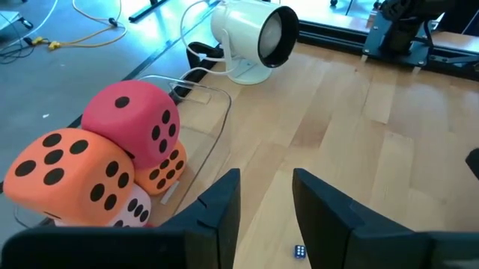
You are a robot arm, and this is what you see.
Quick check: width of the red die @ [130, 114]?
10.0 centimeters
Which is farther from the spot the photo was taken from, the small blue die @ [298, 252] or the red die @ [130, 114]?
The small blue die
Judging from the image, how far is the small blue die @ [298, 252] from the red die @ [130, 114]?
26.2 centimeters
